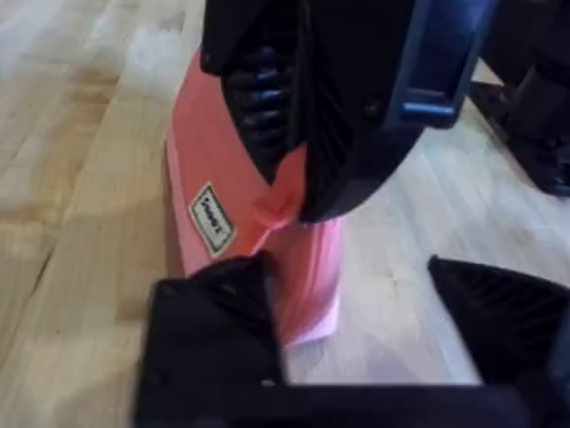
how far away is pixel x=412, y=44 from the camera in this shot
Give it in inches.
Roughly 4.4 inches.
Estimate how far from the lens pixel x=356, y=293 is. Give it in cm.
I'd say 28.6 centimeters.
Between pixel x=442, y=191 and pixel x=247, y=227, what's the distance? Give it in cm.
Somewhere around 25.1 centimeters.
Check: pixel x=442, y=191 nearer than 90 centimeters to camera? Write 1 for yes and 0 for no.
1
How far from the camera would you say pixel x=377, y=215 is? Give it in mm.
Depth: 348 millimeters.
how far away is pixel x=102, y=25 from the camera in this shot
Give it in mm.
The depth is 486 millimeters.
